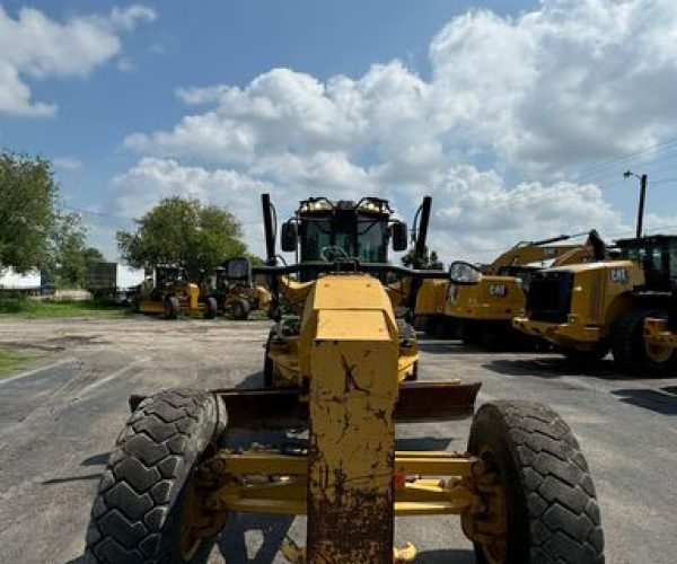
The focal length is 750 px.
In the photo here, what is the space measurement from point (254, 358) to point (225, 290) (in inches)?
859

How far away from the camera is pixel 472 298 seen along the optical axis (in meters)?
19.0

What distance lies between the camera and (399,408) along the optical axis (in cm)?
598

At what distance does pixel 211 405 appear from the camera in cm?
396

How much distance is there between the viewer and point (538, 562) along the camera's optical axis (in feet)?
10.7

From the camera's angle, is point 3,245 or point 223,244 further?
point 223,244

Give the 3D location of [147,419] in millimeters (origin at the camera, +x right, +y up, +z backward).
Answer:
(-916, -656, -3598)

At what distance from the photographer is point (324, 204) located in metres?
8.41

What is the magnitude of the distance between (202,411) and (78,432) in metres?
4.79

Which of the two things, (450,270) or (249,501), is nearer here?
(249,501)

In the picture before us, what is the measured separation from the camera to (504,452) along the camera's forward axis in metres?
3.62

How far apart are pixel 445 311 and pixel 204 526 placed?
18.8m

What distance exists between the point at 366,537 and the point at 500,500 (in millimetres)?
977

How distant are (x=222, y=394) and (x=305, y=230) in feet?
10.6

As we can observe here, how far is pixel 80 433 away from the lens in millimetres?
7914

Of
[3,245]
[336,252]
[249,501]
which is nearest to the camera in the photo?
[249,501]

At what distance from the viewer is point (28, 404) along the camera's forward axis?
9.85 meters

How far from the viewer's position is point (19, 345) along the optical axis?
18.8 m

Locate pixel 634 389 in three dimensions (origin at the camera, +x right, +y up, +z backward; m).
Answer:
(4.78, -1.74, -12.12)

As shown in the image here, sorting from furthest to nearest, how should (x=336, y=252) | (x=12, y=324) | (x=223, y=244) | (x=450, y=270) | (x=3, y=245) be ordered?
1. (x=223, y=244)
2. (x=3, y=245)
3. (x=12, y=324)
4. (x=336, y=252)
5. (x=450, y=270)

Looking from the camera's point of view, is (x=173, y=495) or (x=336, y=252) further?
(x=336, y=252)

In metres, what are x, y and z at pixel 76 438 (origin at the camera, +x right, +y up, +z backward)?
(-2.68, -1.60, -7.68)

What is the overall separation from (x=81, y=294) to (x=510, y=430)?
2996 inches
